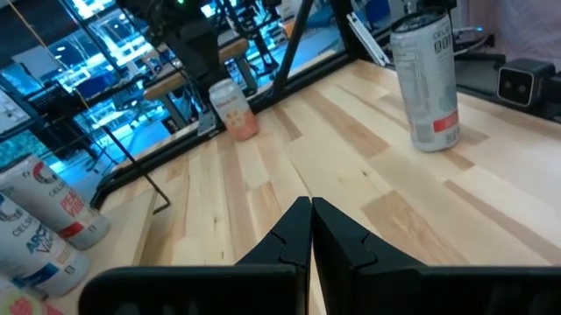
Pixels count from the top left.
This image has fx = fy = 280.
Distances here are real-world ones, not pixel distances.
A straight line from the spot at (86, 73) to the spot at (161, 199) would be 3.13 metres long.
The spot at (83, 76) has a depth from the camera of 2.89 metres.
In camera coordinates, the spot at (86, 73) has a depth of 2.91 metres.
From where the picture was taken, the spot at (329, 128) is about 0.50 metres away.
